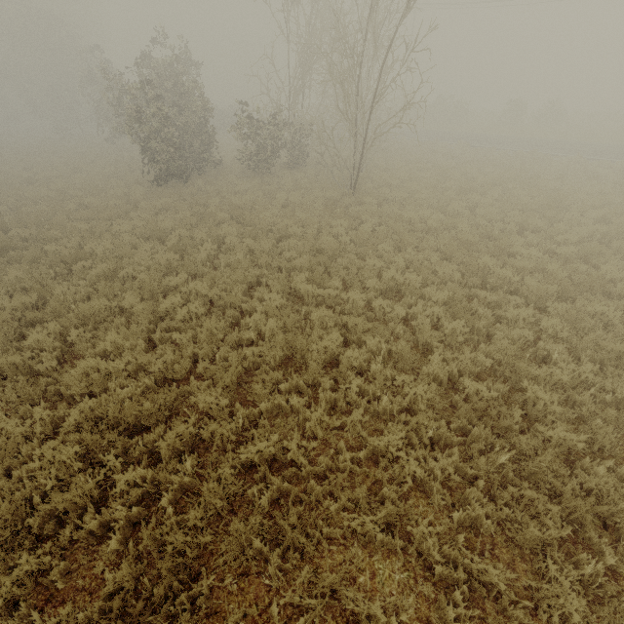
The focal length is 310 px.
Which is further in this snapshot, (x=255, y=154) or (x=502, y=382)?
(x=255, y=154)

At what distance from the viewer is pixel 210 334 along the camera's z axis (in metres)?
6.81

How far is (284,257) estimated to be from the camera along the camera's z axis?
33.7 ft

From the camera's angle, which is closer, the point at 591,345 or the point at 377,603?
the point at 377,603

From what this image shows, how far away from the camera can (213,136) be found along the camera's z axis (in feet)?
61.4

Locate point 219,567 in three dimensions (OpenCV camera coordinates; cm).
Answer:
(-113, 315, 384)

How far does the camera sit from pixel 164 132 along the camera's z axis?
15.7 m

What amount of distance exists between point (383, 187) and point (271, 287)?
32.6 feet

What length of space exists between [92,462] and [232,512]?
2492mm

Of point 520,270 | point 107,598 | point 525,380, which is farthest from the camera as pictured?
point 520,270

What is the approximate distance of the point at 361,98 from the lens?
1338 centimetres

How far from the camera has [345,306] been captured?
792cm

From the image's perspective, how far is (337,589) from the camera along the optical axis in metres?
3.53

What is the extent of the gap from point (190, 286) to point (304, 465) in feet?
18.1

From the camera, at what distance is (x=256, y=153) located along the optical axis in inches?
728

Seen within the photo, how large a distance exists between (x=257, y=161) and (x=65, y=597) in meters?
18.8

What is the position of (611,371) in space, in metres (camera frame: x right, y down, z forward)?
(5.57, 1.11, 5.80)

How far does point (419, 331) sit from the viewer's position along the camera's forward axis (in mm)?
6730

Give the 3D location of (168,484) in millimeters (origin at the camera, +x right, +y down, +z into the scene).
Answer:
(-2087, 2497, 4527)

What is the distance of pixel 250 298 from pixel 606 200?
15.6m

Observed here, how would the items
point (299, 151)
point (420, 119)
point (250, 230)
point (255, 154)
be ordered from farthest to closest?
point (420, 119) → point (299, 151) → point (255, 154) → point (250, 230)

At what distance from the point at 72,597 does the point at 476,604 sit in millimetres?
4647

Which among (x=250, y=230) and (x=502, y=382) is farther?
(x=250, y=230)
